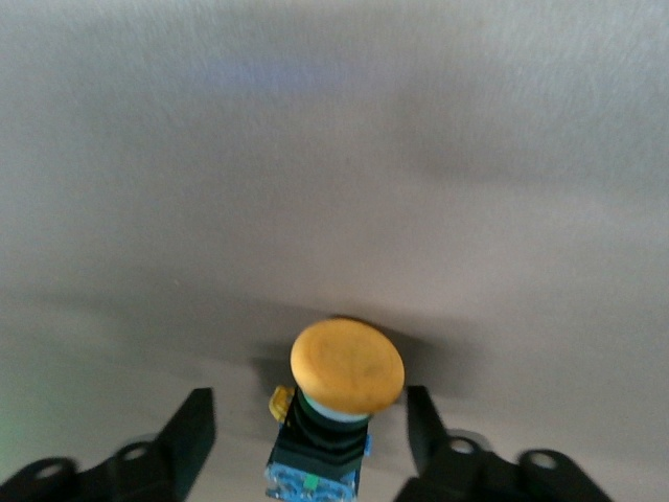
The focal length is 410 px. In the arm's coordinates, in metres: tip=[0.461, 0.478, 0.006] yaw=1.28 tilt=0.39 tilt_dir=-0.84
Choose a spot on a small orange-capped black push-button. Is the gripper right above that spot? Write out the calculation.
Small orange-capped black push-button: pixel (337, 406)
Spot straight below the gripper: (310, 400)
Offset right in the picture: about 0.016 m
Offset up in the picture: about 0.023 m
Picture right, in the arm's axes = (cos(yaw), sin(yaw)) = (cos(1.28), sin(1.28)) = (0.287, 0.958)
Picture up, in the arm's axes = (-sin(yaw), cos(yaw)) = (-0.958, 0.287)
Move = offset right * picture right + offset up * picture up = 0.016 * (0.287, 0.958) + 0.023 * (-0.958, 0.287) = (-0.017, 0.022) m
Target = tip + move = (0.461, 0.478) + (-0.017, 0.022) = (0.444, 0.500) m
Length of the move = sqrt((-0.017)^2 + 0.022^2) = 0.028 m
Lined up (within 0.02 m)? 0.028 >= 0.02, so no
